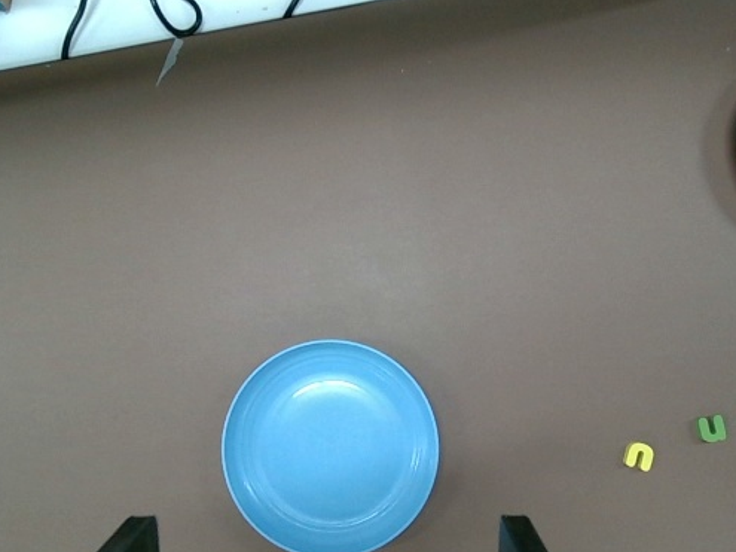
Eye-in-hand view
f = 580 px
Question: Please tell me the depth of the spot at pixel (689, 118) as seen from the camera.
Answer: It's about 57.7cm away.

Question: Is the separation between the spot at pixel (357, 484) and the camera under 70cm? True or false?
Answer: true

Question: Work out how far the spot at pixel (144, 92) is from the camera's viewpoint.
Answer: Roughly 58.7cm.

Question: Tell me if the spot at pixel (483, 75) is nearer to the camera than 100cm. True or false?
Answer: true

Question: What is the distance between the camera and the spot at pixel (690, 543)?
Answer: 52.1cm, roughly.

